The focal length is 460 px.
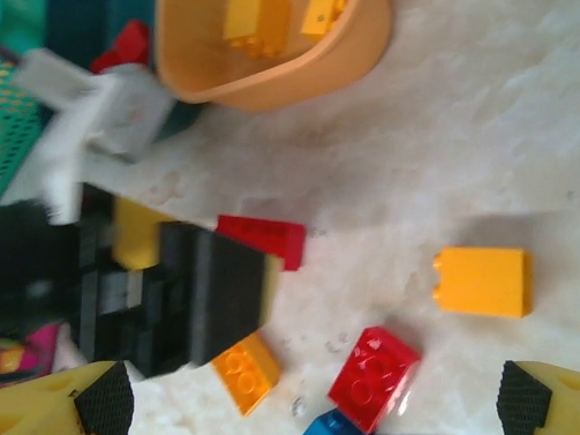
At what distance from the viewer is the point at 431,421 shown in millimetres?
246

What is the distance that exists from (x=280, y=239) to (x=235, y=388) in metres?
0.103

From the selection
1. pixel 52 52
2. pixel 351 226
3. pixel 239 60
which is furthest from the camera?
pixel 52 52

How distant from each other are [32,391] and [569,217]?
0.231 meters

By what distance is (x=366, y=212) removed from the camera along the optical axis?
284mm

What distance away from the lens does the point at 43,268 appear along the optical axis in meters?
0.192

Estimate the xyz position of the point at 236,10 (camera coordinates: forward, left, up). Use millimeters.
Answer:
(324, 38, 148)

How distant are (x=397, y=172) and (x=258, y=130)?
0.393ft

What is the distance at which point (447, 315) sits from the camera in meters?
0.247

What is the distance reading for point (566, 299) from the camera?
0.214 m

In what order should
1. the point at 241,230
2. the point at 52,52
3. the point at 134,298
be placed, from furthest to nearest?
the point at 52,52
the point at 241,230
the point at 134,298

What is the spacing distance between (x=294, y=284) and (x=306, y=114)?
11.9 cm

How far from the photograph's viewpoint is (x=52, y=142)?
8.43 inches

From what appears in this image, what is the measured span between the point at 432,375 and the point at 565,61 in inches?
7.18

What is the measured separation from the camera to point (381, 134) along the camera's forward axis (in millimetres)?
285

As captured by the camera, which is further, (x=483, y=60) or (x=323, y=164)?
(x=323, y=164)

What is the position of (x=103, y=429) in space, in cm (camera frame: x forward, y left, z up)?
(8.5, 3.4, -3.9)

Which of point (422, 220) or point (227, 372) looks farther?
point (227, 372)

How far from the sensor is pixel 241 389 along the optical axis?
297mm

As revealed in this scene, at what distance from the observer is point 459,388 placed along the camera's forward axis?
0.239 m

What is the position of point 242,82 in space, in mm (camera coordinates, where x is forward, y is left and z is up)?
(267, 28, 79)

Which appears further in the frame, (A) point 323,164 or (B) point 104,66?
(B) point 104,66

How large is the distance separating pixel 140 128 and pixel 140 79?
0.022 meters
